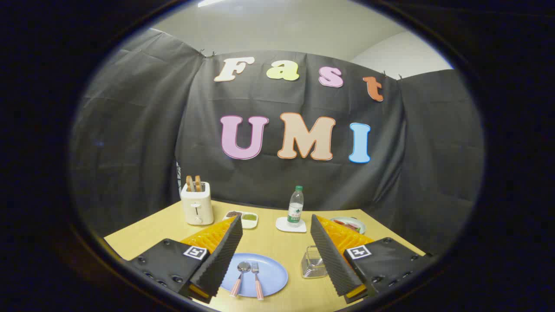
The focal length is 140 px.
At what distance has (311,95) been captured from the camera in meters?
0.816

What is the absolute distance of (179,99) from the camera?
73.8 centimetres

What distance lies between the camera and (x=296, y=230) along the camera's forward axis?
566mm

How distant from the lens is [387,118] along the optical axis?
825mm

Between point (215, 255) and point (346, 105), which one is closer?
point (215, 255)

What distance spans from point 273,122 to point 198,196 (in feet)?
2.033

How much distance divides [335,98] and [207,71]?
98.5 centimetres

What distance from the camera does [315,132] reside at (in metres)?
0.835

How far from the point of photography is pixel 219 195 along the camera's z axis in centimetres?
86.0

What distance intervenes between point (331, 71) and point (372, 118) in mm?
497

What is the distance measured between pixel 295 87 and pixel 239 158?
0.636m

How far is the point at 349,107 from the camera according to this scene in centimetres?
82.4

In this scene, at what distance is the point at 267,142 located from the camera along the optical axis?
2.744 feet

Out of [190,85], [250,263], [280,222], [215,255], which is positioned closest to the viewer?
[215,255]

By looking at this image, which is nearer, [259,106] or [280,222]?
[280,222]

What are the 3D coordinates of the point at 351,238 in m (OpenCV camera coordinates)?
(0.055, 0.068, 0.084)

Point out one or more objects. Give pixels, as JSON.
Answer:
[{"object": "spoon", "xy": [239, 277]}, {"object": "wire cutlery holder", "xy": [312, 262]}, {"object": "table", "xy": [143, 232]}, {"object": "blue plate", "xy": [275, 274]}]

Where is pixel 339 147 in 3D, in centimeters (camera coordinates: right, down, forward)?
(37.3, -10.4, 84.2)
